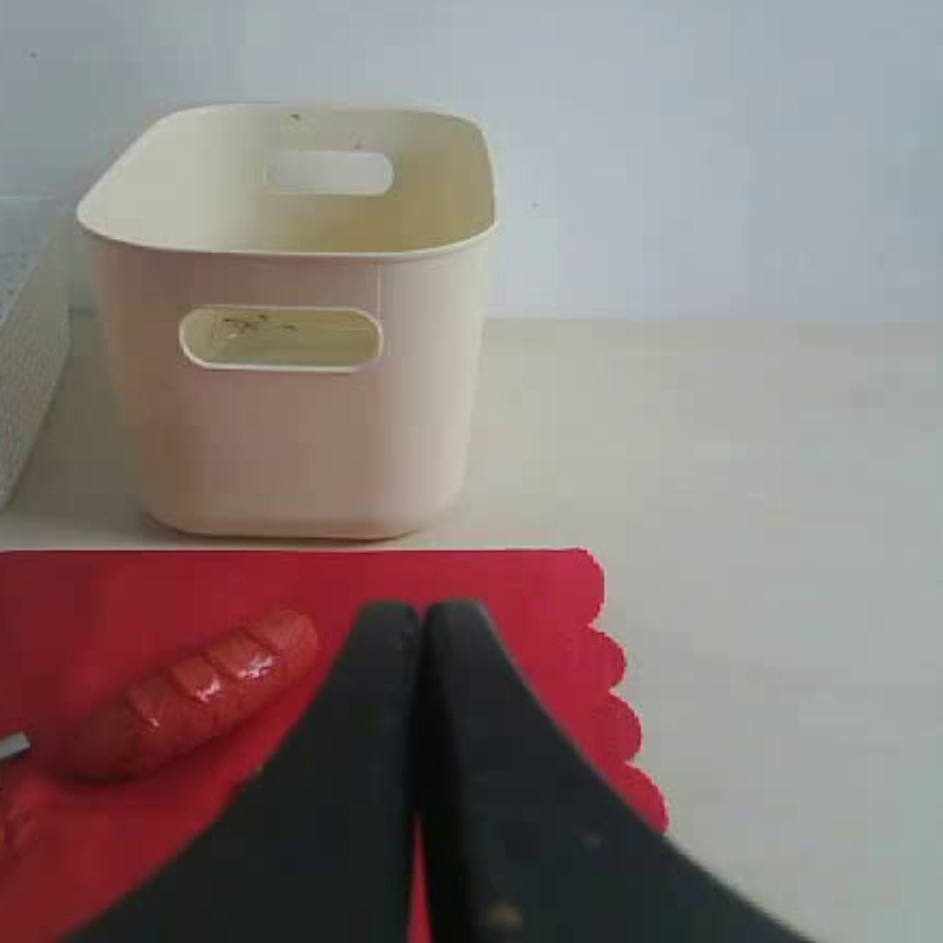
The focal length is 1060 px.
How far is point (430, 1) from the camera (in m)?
0.62
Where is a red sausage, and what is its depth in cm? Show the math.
Position in the image: (195, 700)
Endpoints: (68, 769), (315, 632)
Size in the image = √((315 - 68)² + (769 - 632)²) = 282 px
Physical size ≈ 9.5 cm
Distance from the camera = focal length · physical size / size in the image = 1060 · 9.5 / 282 = 35.7 cm
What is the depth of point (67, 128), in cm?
65.4
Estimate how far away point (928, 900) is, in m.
0.33
